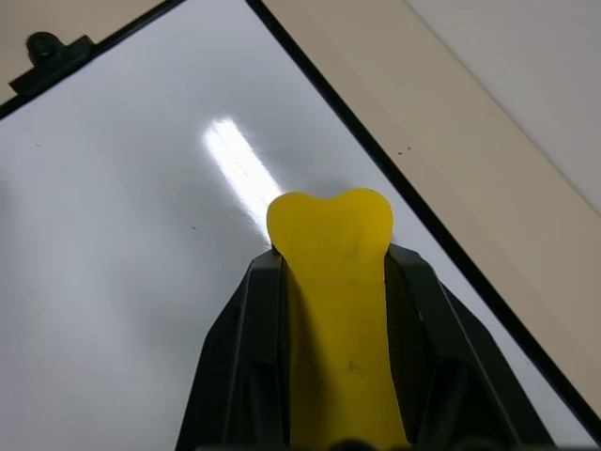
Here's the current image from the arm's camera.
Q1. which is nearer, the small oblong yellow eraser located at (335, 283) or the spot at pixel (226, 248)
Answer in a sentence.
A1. The small oblong yellow eraser located at (335, 283) and the spot at pixel (226, 248) differ in depth, and the closer of them is the small oblong yellow eraser located at (335, 283).

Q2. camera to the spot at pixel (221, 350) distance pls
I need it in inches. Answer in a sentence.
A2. The distance from the camera to the spot at pixel (221, 350) is 2.6 inches.

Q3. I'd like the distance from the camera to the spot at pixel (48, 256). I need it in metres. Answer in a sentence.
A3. The distance from the camera to the spot at pixel (48, 256) is 0.125 metres.

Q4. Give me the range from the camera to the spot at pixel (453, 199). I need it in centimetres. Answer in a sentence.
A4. The spot at pixel (453, 199) has a depth from the camera of 12.5 centimetres.

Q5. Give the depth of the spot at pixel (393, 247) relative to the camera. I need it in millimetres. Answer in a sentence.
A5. From the viewpoint of this photo, the spot at pixel (393, 247) is 93 millimetres away.

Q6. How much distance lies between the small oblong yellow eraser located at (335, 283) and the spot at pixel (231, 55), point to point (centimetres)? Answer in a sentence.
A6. The spot at pixel (231, 55) lies at a distance from the small oblong yellow eraser located at (335, 283) of about 9.3 centimetres.

